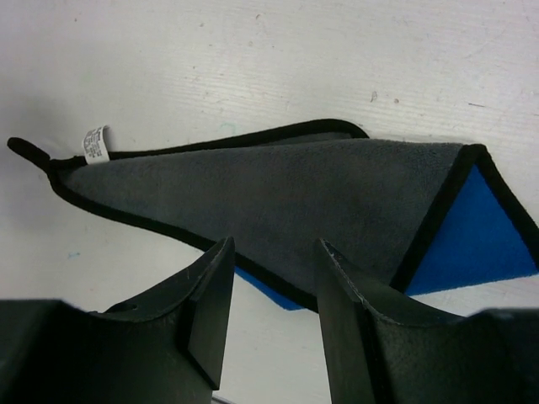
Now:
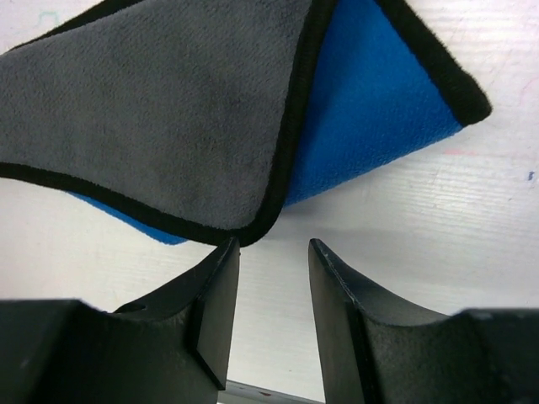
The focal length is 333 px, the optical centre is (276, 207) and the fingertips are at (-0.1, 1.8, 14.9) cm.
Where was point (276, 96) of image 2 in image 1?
[409, 226]
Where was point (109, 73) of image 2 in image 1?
[280, 183]
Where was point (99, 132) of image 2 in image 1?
[254, 218]
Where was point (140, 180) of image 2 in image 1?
[282, 260]
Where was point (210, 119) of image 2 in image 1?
[352, 230]
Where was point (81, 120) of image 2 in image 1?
[240, 206]
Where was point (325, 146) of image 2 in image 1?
[439, 267]
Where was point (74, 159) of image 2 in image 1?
[227, 233]
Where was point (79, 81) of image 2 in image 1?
[253, 182]
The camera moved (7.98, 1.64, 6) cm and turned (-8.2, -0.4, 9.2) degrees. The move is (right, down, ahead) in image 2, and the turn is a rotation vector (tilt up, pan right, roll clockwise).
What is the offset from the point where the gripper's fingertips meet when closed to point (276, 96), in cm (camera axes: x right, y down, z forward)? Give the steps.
Match in image 1: (409, 226)
Lens distortion: small
Without the rotation = (409, 226) rotated by (8.2, 0.4, -9.2) degrees = (410, 156)
Disparity in x = 410 - 276 = 134 px
Pixels from centre = 410 - 276 = 134 px
Depth = (focal length · move right - pixels from centre · move ahead) / disparity = (333 · 7.98 - 134 · 6) / 134 = (2657.34 - 804) / 134 = 1853.34 / 134 = 13.8 cm
Right of the camera = (x - centre x) · depth / focal length = (276 - 276) · 13.8 / 333 = 0.0 cm
Down from the camera = (y - centre y) · depth / focal length = (96 - 207) · 13.8 / 333 = -4.6 cm
From the fingertips = (right, down, depth) - fingertips = (0.0, -4.6, 13.8) - (-0.1, 1.8, 14.9) = (0.1, -6.4, -1.1) cm
Between the fingers? no
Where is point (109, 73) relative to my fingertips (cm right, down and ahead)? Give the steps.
Match in image 1: (280, 183)
Lens distortion: small
Without the rotation = (280, 183) rotated by (8.2, 0.4, -9.2) degrees = (275, 134)
Disparity in x = 275 - 109 = 166 px
Pixels from centre = 275 - 276 = -1 px
Depth = (focal length · move right - pixels from centre · move ahead) / disparity = (333 · 7.98 - (-1) · 6) / 166 = (2657.34 - (-6)) / 166 = 2663.34 / 166 = 16.0 cm
Right of the camera ≈ -8.1 cm
Down from the camera ≈ -6.6 cm
From the fingertips = (right, down, depth) - fingertips = (-8.1, -6.6, 16.0) - (-0.1, 1.8, 14.9) = (-8.0, -8.4, 1.1) cm
Between the fingers? no
